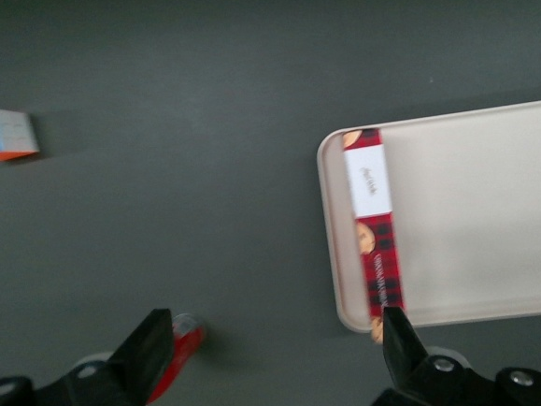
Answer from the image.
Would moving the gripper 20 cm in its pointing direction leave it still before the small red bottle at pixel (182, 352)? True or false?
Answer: true
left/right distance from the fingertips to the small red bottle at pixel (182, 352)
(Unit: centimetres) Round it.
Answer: left: 14 cm
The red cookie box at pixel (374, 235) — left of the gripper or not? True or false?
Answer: false
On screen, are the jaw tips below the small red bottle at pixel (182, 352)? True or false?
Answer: false
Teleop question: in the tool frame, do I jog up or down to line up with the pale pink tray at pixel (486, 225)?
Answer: down
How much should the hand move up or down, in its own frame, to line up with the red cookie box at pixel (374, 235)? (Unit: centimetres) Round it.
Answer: down: 3 cm
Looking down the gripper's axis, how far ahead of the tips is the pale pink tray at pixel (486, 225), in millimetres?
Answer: 290 mm
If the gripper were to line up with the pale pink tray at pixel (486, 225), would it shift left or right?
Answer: right
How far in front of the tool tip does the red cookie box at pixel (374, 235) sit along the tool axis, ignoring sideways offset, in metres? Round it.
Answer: 0.22 m
